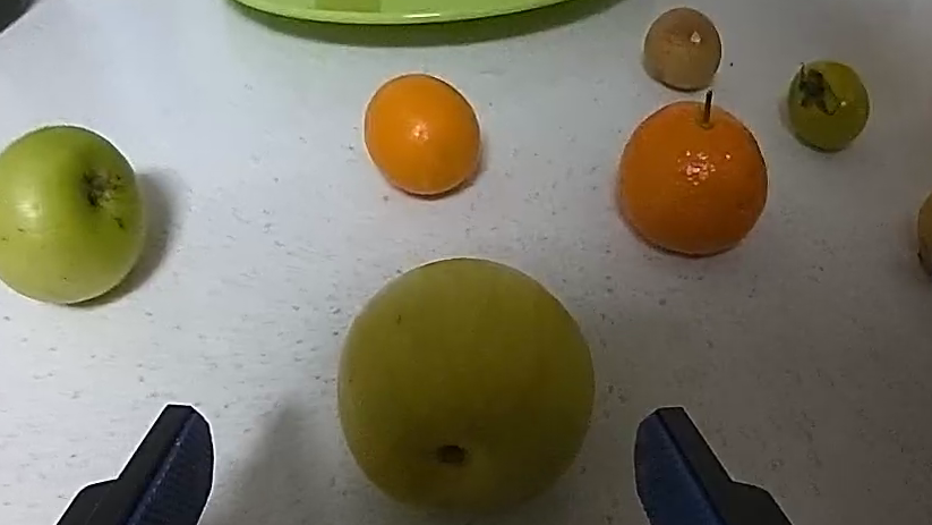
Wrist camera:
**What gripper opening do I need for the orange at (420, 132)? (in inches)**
approximately 1.3 in

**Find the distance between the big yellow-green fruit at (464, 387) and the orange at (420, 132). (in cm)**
approximately 9.2 cm

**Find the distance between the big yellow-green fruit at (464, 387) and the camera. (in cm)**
approximately 11.4 cm

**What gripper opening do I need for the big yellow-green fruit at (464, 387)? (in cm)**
approximately 4.6 cm

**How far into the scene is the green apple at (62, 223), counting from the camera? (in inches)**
approximately 6.4 in

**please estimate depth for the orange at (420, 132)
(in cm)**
approximately 18.9 cm

